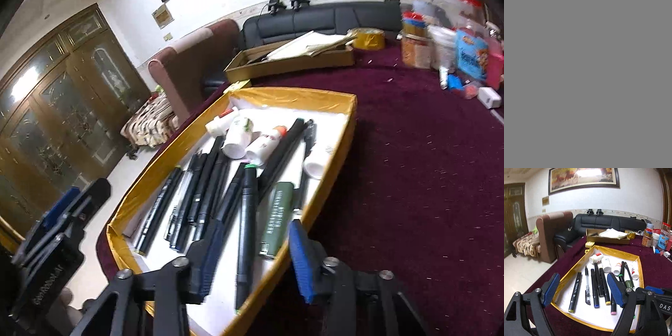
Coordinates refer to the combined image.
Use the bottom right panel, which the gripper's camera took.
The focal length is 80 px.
The black cap near (587, 298) has a depth from the camera of 189 mm.
The yellow-green end cap near (571, 310) appears at a camera distance of 148 mm.
From the viewpoint of this photo, pixel (563, 191) is 1569 mm away.
Out of pixel (623, 203) and pixel (606, 308), closest to the camera is pixel (606, 308).
Pixel (532, 227) is more remote from the camera than pixel (634, 293) by 2359 mm.
In the real scene, the black cap near (587, 298) and the yellow-green end cap near (571, 310) are separated by 59 mm, point to point.
Of pixel (574, 234) and pixel (584, 248), the more remote from the camera is pixel (574, 234).
The segment joining pixel (584, 248) and pixel (634, 293) has a length of 394 mm.
